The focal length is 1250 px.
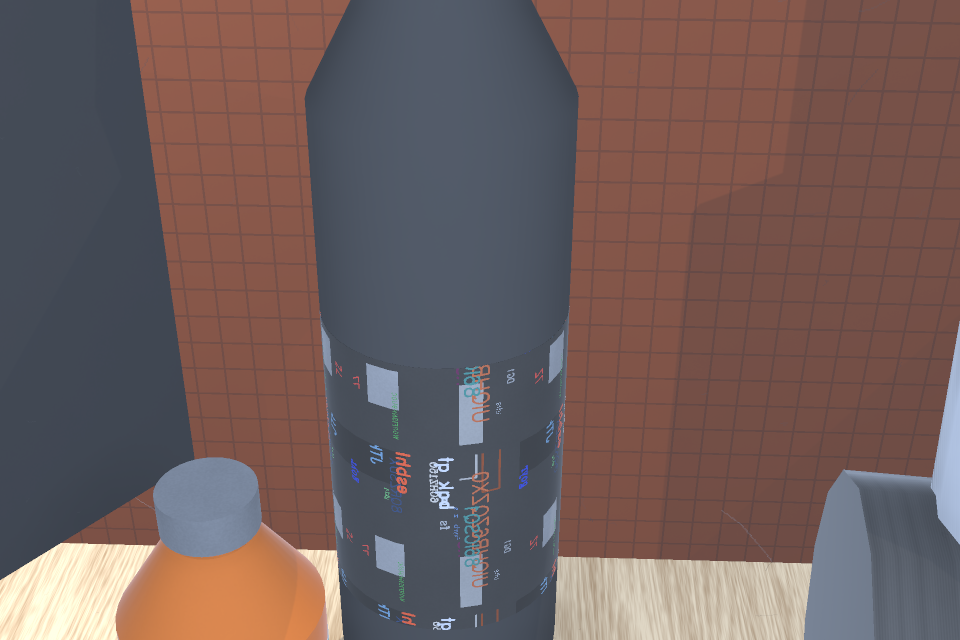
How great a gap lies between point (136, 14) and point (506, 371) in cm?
23.6

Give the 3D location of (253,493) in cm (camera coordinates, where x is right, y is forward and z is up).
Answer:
(-6.5, 36.2, -5.0)

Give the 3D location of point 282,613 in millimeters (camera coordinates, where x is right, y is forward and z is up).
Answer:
(-58, 370, -87)

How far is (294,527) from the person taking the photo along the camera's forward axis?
0.659 meters

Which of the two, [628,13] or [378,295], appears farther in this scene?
[628,13]

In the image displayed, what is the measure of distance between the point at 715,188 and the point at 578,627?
0.198 meters

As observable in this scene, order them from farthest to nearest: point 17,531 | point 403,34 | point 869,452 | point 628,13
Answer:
point 869,452 → point 628,13 → point 17,531 → point 403,34

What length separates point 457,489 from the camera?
1.414 feet

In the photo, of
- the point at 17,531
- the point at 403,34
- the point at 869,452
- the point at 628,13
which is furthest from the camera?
the point at 869,452

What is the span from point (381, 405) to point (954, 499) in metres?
0.199

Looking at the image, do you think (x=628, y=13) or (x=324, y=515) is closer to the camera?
(x=628, y=13)

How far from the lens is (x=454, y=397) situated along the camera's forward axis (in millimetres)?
412

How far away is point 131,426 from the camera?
1.363 feet

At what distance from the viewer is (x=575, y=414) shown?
61.6 cm

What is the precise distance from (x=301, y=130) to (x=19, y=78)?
21.0 centimetres

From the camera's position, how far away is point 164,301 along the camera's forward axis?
409 millimetres

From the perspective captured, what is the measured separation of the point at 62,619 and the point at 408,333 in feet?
0.756

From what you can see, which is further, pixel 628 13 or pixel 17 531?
pixel 628 13

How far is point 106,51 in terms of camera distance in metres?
0.360

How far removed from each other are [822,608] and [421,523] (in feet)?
0.511

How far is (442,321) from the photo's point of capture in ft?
1.302

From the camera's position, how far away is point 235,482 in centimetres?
36.7

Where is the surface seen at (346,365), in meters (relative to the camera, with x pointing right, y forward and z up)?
(-0.045, 0.422, -0.015)
